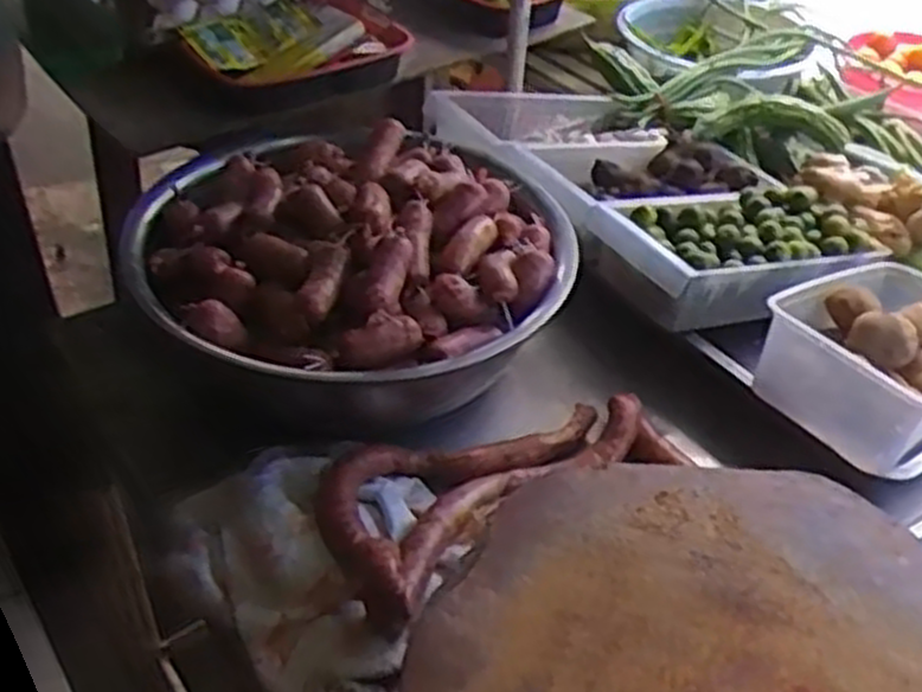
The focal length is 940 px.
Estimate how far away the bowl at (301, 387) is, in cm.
83.0
